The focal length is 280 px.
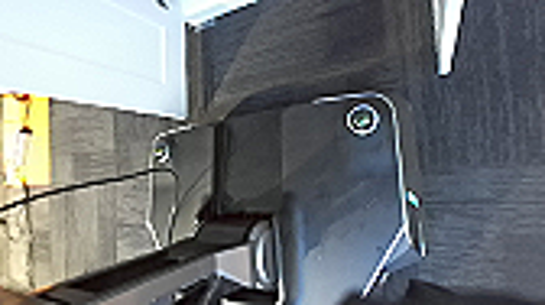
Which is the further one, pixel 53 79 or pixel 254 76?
pixel 254 76

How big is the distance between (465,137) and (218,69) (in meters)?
0.804

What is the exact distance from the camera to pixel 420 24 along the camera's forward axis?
2.397 ft

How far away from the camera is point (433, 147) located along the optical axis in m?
0.719

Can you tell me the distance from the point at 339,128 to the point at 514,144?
0.431m

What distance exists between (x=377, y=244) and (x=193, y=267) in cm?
31.4

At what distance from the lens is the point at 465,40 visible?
68.2 centimetres

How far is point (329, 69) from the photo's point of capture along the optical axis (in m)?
0.851

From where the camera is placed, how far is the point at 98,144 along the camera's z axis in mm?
1353

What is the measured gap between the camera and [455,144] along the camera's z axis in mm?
695

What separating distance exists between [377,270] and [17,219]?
2039mm

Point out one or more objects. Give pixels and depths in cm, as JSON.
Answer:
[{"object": "white door panel", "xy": [89, 50], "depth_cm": 77.6}]

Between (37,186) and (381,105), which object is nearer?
(381,105)

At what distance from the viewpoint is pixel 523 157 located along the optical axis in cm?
63.2

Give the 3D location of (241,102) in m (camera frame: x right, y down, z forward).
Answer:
(-0.082, -0.187, 1.004)

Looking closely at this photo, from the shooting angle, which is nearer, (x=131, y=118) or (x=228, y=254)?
(x=228, y=254)

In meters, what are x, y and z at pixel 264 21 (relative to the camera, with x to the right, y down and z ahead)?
(-0.001, -0.454, 0.959)

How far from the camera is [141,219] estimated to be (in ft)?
3.915
